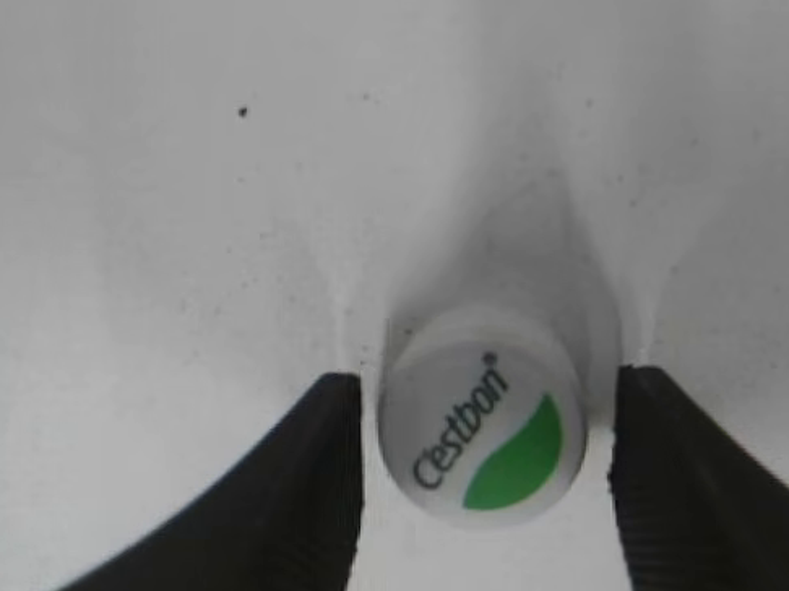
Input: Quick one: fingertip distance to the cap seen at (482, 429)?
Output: 1.0 centimetres
